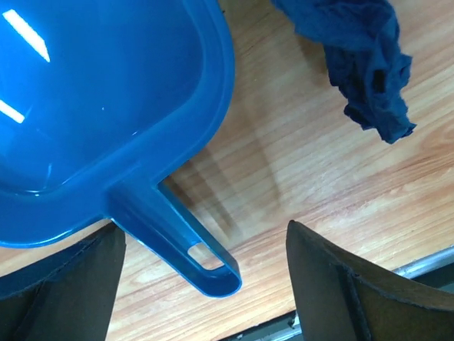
[INFO] the blue handle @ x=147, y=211 left or right of hand: left
[INFO] left or right from the gripper to the blue plastic dustpan: left
[INFO] fingertips to the blue plastic dustpan along approach axis: 0.6 in
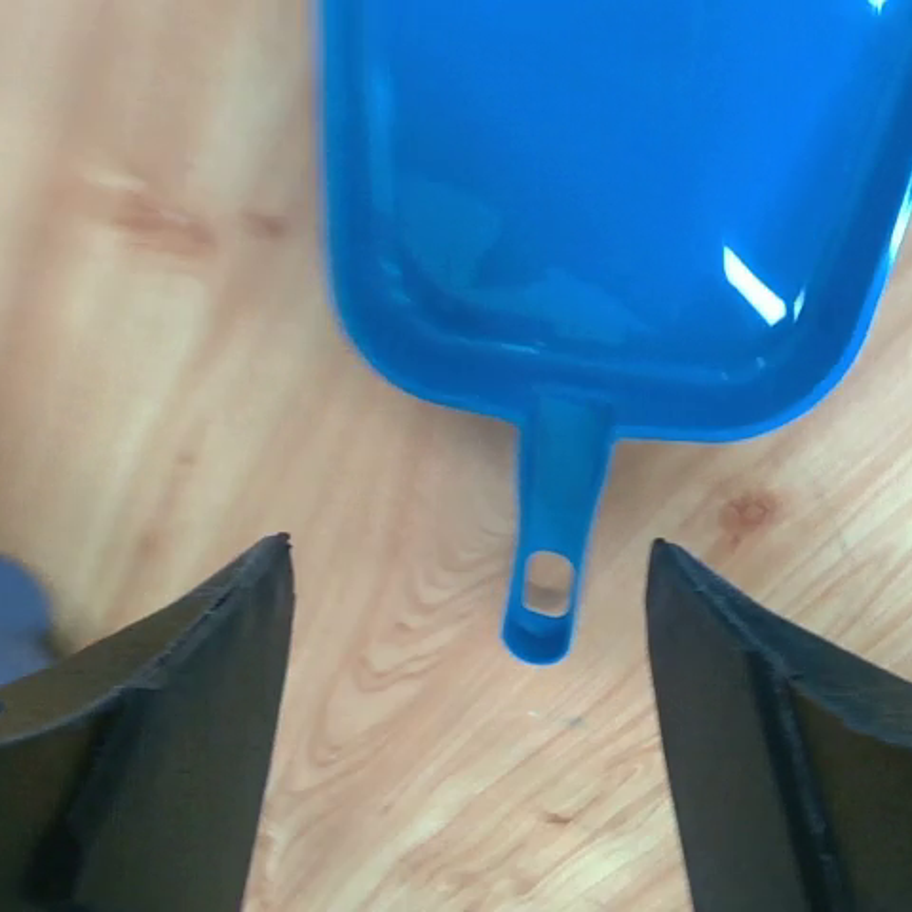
[INFO] the blue dustpan left or right of hand: right
[INFO] fingertips to the blue dustpan along approach axis: 3.3 in
